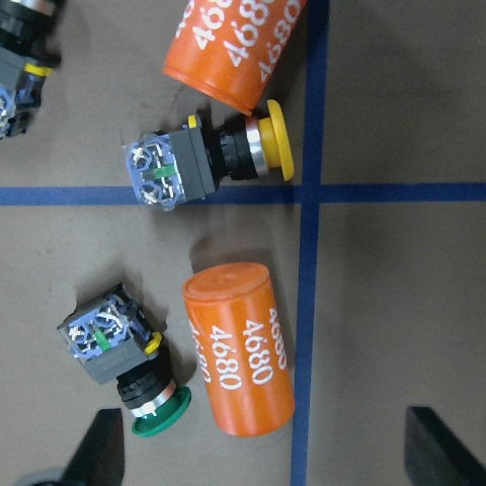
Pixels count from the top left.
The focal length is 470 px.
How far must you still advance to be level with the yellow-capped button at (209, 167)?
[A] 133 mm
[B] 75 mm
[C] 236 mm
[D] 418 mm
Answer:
[B]
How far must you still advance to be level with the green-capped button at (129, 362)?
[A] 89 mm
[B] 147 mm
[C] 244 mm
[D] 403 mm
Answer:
[A]
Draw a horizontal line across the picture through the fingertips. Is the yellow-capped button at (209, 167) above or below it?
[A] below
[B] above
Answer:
[B]
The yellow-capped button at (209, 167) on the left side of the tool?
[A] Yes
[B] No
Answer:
[A]
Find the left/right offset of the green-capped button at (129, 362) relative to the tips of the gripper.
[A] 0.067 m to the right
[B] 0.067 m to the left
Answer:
[B]
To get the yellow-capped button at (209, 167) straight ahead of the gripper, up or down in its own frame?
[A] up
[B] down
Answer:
[A]
